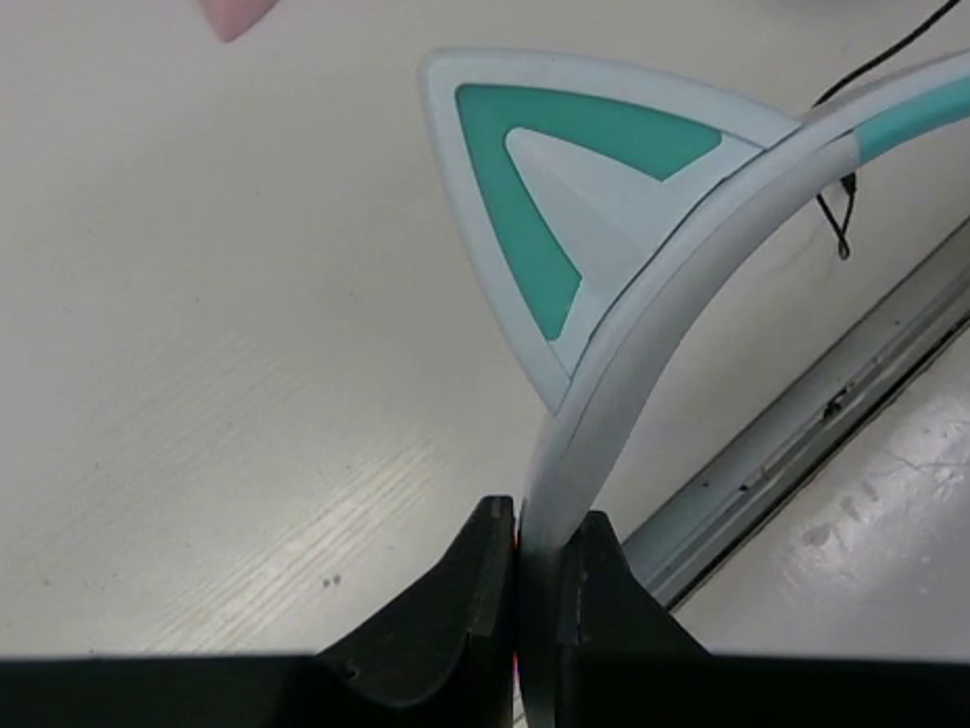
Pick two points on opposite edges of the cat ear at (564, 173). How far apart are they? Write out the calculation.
Actual size ≈ 4.2 cm
Opposite edges: (430, 59), (655, 251)
Apparent size = √((655 - 430)² + (251 - 59)²) = 296 px
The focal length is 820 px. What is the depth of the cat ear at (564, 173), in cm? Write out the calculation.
Distance from the camera = focal length · actual size / apparent size = 820 · 4.2 / 296 = 11.6 cm
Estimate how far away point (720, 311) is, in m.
0.442
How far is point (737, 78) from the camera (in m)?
0.458
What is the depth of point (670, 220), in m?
0.118
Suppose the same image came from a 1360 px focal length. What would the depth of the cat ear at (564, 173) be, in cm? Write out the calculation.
Distance from the camera = focal length · actual size / apparent size = 1360 · 4.2 / 296 = 19.3 cm
